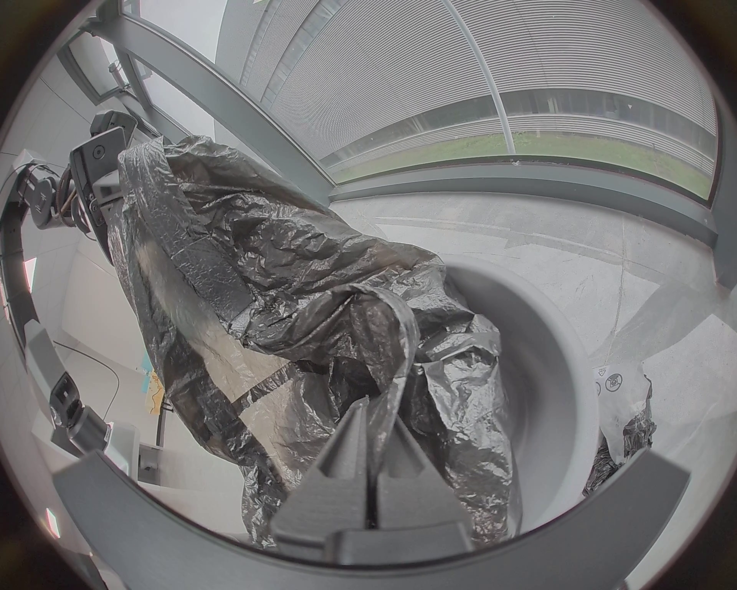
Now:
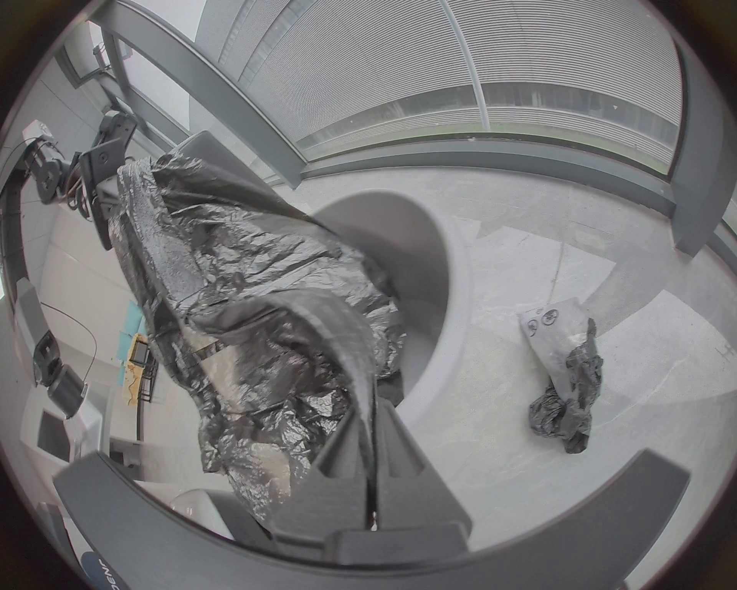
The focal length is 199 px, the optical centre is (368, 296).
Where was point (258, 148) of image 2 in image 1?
[284, 172]
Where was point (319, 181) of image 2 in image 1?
[348, 205]
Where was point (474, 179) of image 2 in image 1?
[521, 208]
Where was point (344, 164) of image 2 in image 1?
[374, 189]
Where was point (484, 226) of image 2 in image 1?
[538, 265]
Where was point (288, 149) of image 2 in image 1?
[315, 170]
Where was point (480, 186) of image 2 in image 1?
[528, 217]
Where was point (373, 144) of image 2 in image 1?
[404, 167]
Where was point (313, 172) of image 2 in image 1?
[342, 195]
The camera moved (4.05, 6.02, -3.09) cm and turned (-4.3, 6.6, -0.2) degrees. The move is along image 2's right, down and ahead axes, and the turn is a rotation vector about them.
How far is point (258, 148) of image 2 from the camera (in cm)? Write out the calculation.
Same point in image 1: (284, 172)
Lens distortion: too large to triangulate
Depth ≈ 75.4 cm
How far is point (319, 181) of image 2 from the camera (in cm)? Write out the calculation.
Same point in image 1: (348, 205)
Lens distortion: too large to triangulate
Depth ≈ 83.0 cm
